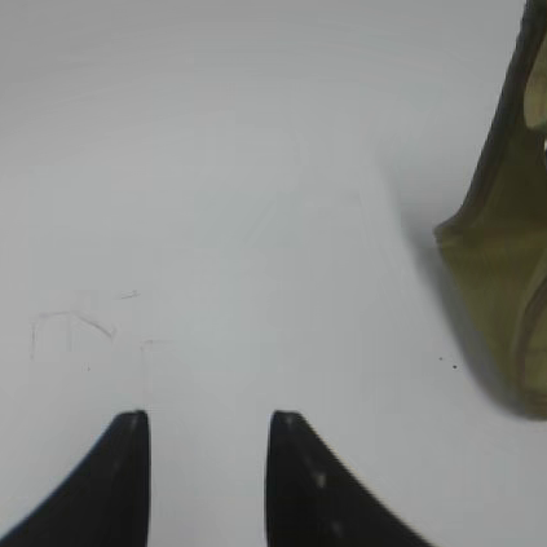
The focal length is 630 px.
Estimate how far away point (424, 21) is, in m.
0.657
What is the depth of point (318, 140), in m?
0.527
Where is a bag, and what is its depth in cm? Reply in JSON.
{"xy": [523, 245], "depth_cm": 36.7}
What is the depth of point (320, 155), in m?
0.513
